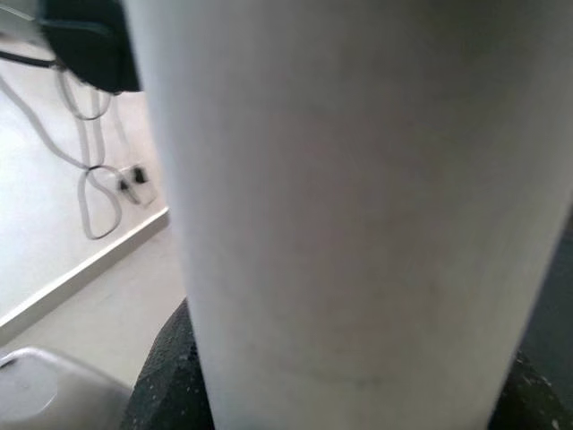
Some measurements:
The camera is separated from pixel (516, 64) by 4 cm.
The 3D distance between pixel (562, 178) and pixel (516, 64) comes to 2 cm.
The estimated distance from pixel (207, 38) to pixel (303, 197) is 2 cm.
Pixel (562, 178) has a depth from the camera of 5 cm.
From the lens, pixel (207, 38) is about 4 cm away.
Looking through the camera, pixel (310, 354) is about 5 cm away.
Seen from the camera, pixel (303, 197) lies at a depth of 4 cm.
